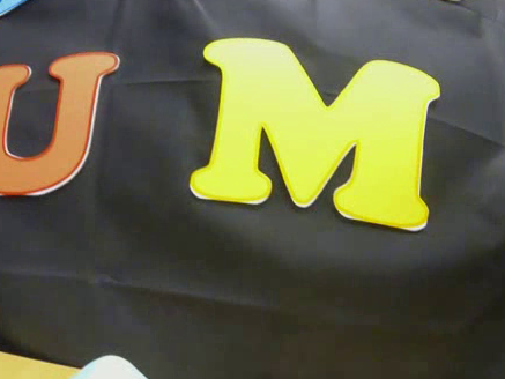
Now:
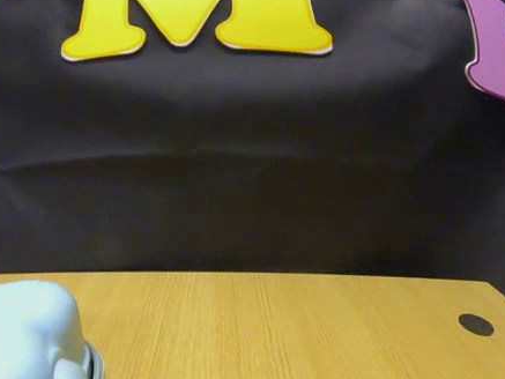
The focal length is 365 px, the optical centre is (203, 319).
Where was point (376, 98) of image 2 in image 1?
[446, 272]
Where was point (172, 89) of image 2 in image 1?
[286, 253]
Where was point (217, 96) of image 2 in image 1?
[323, 262]
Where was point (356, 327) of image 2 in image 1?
out of view
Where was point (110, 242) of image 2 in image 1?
[204, 364]
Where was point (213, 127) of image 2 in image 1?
[312, 289]
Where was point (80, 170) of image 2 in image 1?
[191, 304]
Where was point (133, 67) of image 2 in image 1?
[255, 220]
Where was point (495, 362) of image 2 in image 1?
out of view
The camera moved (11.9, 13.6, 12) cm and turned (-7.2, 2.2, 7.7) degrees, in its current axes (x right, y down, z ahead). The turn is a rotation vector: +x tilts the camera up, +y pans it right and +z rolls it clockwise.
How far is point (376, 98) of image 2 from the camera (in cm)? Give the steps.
In image 1: (446, 272)
Lens distortion: too large to triangulate
Depth ≈ 35.6 cm
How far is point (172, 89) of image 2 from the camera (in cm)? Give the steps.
In image 1: (286, 253)
Lens distortion: too large to triangulate
Depth ≈ 37.0 cm
